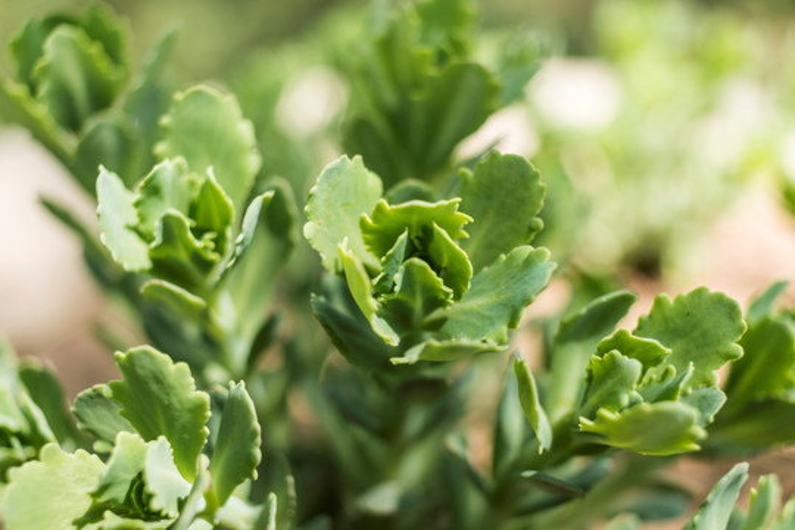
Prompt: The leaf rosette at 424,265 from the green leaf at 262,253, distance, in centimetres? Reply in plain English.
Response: Taking depth into account, the leaf rosette at 424,265 and the green leaf at 262,253 are 7.0 centimeters apart.

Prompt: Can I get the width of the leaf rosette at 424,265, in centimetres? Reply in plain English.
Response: The true width of the leaf rosette at 424,265 is 4.4 centimeters.

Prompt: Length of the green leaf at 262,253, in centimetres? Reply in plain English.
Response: The longest visible dimension of the green leaf at 262,253 is 3.8 centimeters.

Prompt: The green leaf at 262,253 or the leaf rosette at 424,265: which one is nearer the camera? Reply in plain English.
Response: The nearer to the camera, of the green leaf at 262,253 and the leaf rosette at 424,265, is the leaf rosette.

